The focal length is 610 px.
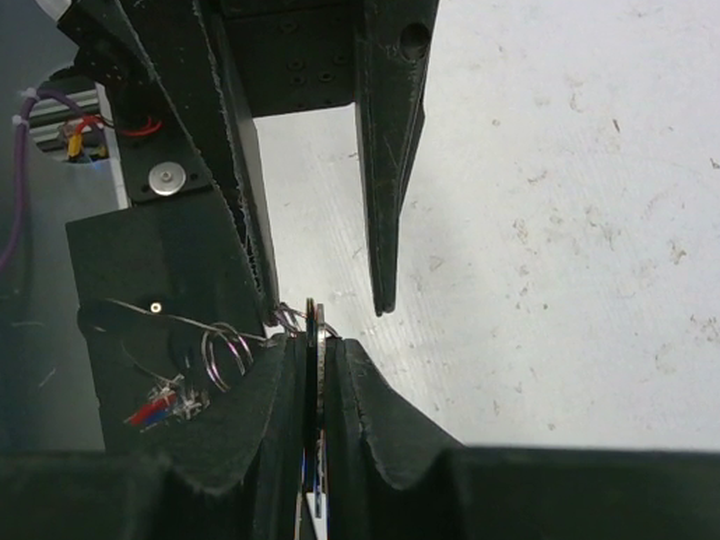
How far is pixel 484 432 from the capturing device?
1.535 ft

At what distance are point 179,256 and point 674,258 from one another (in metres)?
0.41

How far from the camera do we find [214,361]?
1.501 feet

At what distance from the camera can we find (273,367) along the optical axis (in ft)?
0.37

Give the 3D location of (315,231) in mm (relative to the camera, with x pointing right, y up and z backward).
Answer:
(-37, 31, -497)

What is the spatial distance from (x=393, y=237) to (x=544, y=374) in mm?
349

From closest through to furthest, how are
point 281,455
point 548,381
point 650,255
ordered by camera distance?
point 281,455
point 548,381
point 650,255

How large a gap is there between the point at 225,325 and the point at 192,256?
6.2cm

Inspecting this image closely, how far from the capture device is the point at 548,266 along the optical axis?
510 millimetres

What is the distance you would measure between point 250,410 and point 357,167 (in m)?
0.44

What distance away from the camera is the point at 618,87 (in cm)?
56.5

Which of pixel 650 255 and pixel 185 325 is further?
pixel 650 255

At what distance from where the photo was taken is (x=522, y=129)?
54.2cm

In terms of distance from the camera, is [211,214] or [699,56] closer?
[211,214]

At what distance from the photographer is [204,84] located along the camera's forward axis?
154mm

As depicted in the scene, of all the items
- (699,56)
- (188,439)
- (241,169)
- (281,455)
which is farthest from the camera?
(699,56)

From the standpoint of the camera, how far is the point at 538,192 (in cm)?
52.7

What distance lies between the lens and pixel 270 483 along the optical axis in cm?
8.3

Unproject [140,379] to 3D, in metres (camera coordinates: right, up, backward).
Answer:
(-0.165, -0.082, -0.447)

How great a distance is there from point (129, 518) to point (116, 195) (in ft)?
1.62

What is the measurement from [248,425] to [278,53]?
0.14 m

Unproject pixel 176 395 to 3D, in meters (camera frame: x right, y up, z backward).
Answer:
(-0.137, -0.094, -0.447)

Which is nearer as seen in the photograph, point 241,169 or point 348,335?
point 241,169
